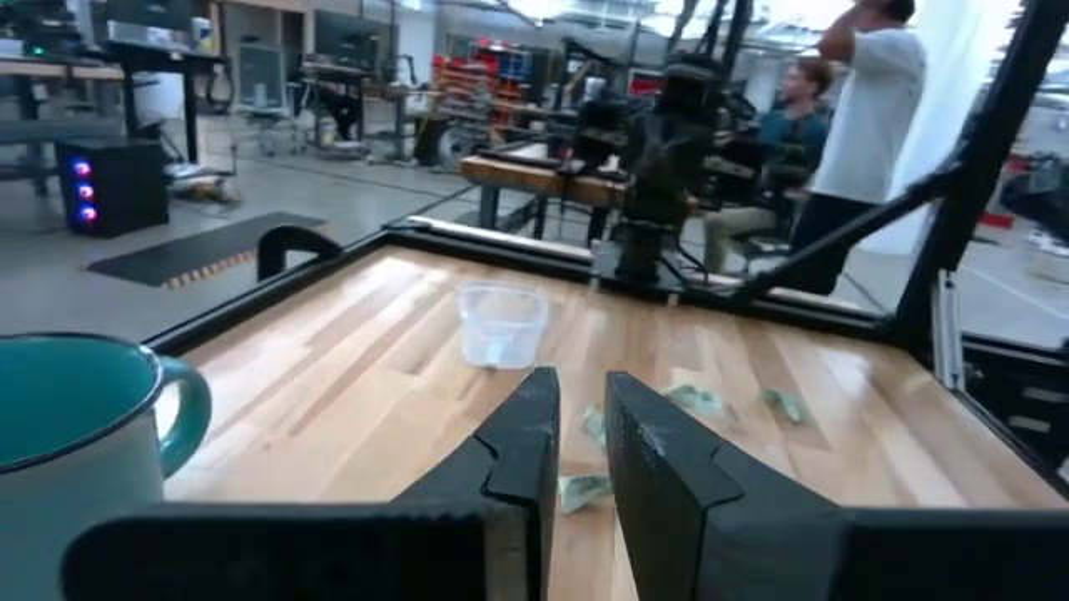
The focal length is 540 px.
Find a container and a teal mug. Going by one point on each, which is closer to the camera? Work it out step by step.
Container: pixel (491, 341), depth: about 49.2 cm
Teal mug: pixel (87, 459), depth: about 21.0 cm
Depths: 21.0 < 49.2
Closer to the camera: teal mug
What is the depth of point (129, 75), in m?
3.37
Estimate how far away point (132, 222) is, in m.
3.01
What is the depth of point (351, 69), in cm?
474.0
